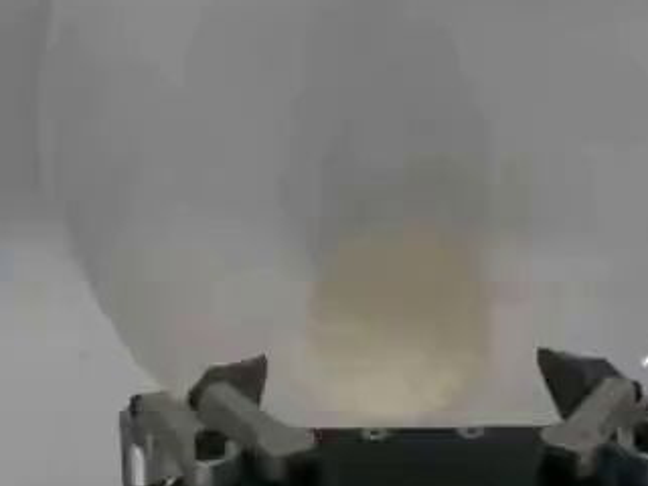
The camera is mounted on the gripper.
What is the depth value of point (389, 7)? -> 10.5 inches
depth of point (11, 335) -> 11.0 inches
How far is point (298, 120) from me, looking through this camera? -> 10.6 inches
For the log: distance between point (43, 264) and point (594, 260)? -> 9.4 inches
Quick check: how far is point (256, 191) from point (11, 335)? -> 4.5 inches
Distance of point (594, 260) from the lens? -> 11.7 inches
